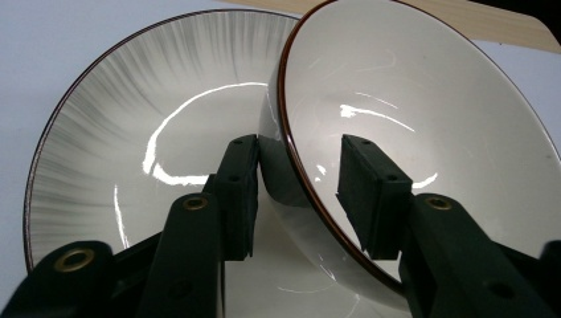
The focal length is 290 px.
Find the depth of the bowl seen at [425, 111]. Around 140 mm.
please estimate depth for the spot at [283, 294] Around 122 mm.
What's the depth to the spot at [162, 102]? Around 134 mm.
